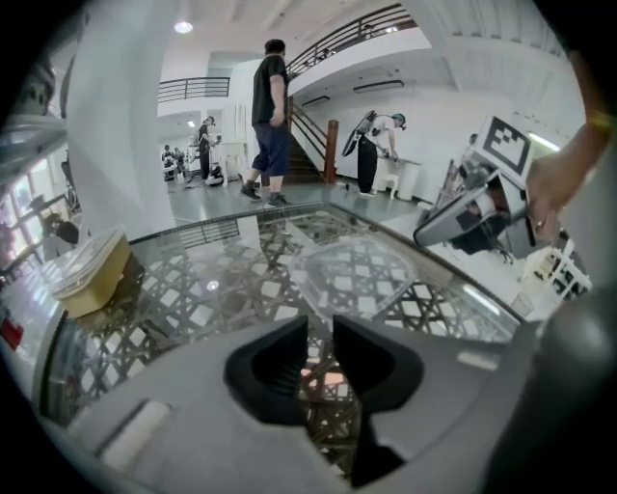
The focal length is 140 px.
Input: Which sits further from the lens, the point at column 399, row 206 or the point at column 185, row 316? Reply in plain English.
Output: Out of the point at column 185, row 316 and the point at column 399, row 206, the one further from the camera is the point at column 399, row 206.
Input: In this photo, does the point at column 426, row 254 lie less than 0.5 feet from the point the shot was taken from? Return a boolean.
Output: false
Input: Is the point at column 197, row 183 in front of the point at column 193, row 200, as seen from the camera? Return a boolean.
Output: false
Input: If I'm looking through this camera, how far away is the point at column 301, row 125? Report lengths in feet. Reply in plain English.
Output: In this image, the depth of the point at column 301, row 125 is roughly 10 feet.
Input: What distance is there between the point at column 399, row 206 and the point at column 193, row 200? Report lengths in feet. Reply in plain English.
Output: From the point at column 399, row 206 to the point at column 193, row 200 it is 10 feet.
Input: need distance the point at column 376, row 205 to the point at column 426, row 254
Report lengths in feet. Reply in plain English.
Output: distance from the point at column 376, row 205 to the point at column 426, row 254 is roughly 6 feet
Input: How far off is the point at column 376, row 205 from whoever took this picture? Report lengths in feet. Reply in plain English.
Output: The distance from the camera to the point at column 376, row 205 is 6 feet.
